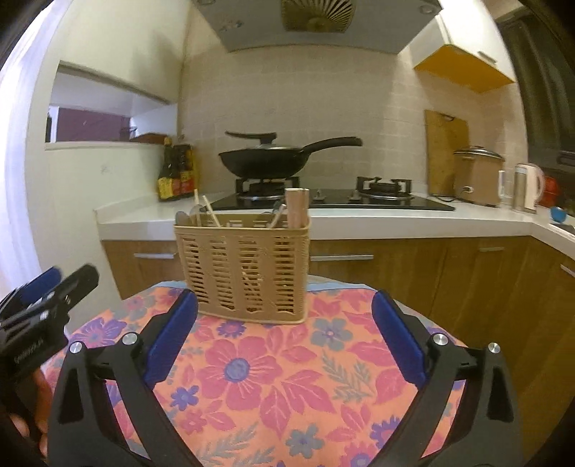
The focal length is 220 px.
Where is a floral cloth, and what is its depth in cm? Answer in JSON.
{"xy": [316, 393], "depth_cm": 19.0}
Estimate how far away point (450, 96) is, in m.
0.808
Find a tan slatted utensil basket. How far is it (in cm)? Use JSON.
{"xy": [246, 271], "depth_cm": 28.3}
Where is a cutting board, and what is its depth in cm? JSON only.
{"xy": [448, 133], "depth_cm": 86.0}
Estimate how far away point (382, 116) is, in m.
0.901
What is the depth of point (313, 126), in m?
0.945
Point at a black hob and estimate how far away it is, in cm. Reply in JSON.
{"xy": [372, 203], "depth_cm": 57.1}
